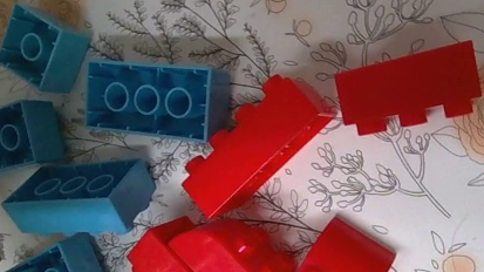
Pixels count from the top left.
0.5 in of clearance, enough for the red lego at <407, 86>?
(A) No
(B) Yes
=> A
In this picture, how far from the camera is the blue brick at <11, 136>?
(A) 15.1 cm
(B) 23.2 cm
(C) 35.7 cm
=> B
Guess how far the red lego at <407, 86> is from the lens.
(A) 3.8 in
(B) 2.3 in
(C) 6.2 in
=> C
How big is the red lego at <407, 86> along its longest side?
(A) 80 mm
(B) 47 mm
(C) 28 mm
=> B
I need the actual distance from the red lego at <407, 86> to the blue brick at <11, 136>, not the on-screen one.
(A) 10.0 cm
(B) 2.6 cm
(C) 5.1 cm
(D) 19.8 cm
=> D
